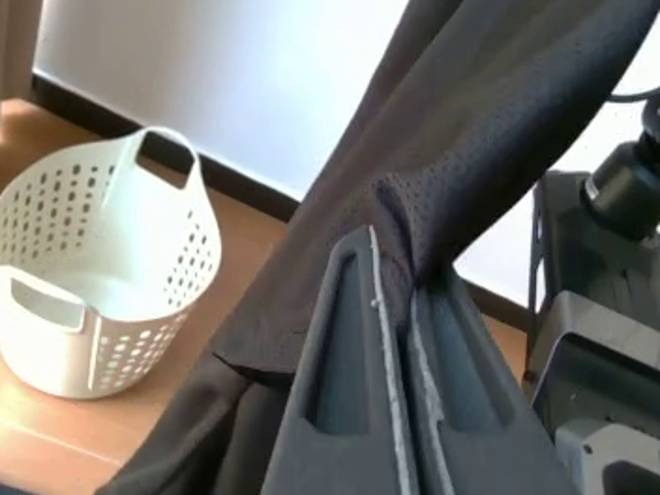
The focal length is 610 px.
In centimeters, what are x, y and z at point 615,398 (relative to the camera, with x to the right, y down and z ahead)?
(24.3, 12.8, 50.4)

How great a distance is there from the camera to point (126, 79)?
5.139ft

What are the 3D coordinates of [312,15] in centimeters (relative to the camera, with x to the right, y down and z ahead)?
(-3.8, -51.2, 137.4)

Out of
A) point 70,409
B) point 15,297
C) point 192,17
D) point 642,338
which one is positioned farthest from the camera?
point 192,17

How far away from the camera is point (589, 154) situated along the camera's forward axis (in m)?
1.466

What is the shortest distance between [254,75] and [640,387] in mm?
1206

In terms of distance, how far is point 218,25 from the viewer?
142.7 centimetres

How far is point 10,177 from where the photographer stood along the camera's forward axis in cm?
145.7

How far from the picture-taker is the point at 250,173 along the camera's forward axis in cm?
168.5

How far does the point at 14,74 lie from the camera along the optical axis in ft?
4.929

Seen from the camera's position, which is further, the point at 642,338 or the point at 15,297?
the point at 15,297

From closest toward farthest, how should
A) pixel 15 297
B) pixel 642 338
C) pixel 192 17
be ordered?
pixel 642 338
pixel 15 297
pixel 192 17

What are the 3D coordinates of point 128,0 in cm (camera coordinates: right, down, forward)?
(-46.0, -56.4, 142.9)

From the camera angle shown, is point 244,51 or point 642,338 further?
point 244,51

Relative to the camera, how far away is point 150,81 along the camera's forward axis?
1.557m

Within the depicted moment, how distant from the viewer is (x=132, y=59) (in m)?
1.528

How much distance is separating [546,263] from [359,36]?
944mm

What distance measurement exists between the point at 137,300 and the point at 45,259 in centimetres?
20.3

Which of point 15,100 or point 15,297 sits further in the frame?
point 15,100

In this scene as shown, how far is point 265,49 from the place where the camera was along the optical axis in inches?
56.94

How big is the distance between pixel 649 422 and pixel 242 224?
130.7cm

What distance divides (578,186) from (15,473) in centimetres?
100.5

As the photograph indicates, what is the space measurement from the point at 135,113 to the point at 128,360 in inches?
31.47
